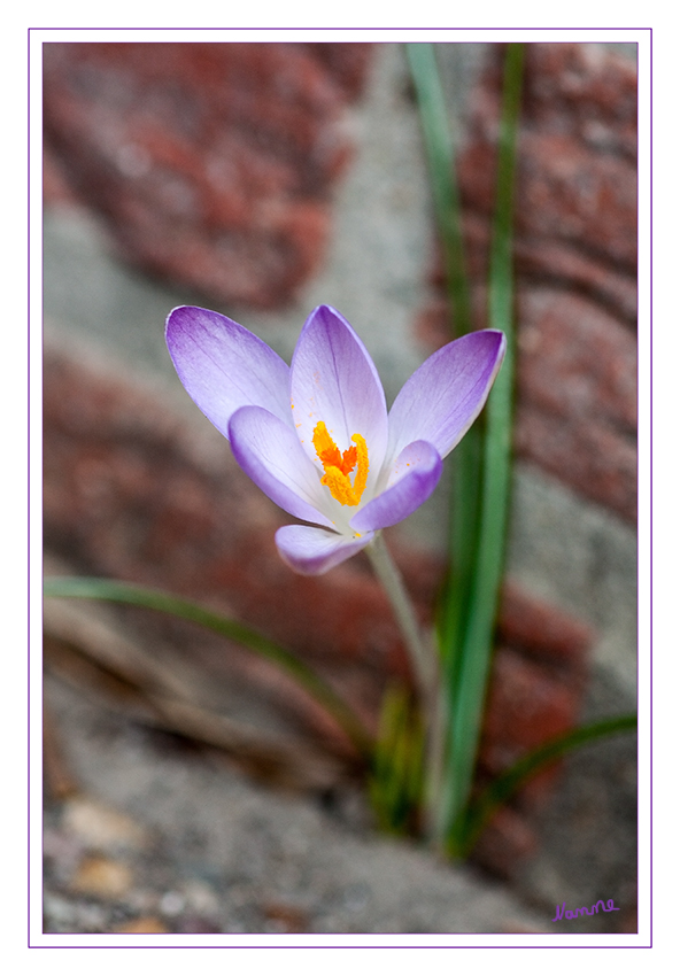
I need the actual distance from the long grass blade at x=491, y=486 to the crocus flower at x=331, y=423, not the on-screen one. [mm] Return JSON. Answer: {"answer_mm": 54}
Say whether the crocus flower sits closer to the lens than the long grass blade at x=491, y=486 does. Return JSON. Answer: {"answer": true}
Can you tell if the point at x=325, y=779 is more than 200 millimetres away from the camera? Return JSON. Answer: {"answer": true}
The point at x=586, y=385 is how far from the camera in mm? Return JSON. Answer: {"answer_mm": 231}
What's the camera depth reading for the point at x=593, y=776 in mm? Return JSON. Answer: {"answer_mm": 238}
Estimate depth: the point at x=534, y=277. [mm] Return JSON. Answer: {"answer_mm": 231}
